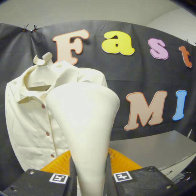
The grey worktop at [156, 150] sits 369 millimetres from the camera.
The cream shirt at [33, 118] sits 278 millimetres from the camera.
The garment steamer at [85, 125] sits 99 millimetres from the camera.
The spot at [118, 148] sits 445 millimetres from the camera.
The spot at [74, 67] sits 304 millimetres from the camera.
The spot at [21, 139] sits 271 millimetres from the camera.
